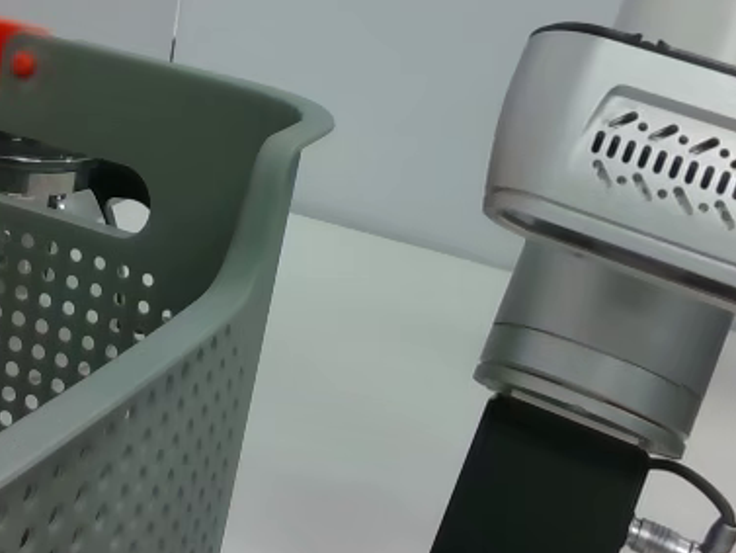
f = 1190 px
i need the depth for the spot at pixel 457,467 57.9cm
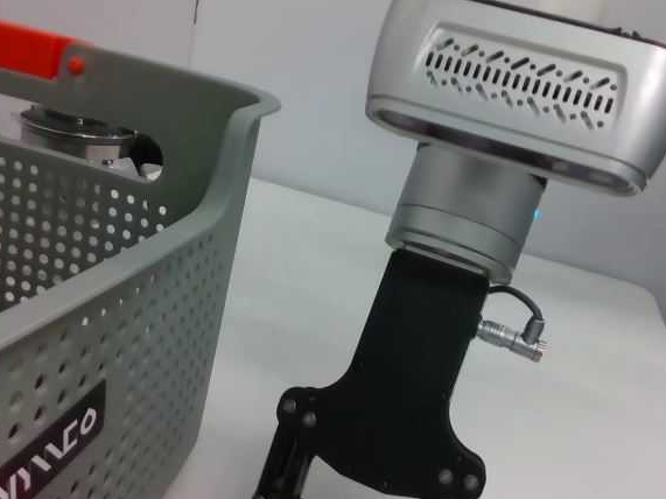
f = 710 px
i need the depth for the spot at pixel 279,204 82.2cm
